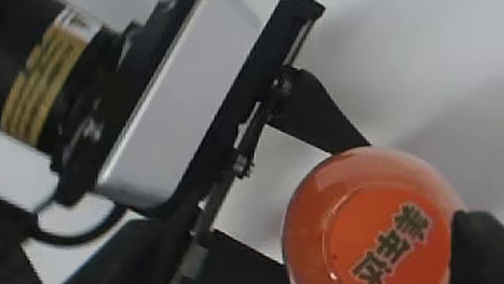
If someone blew on the orange cap located at x=365, y=234 from the side facing the middle of the photo, which way would it drift in the image, left or right? right
Which direction of camera yaw, left or right, would bring the orange cap located at x=365, y=234 closer to the middle of the image? right
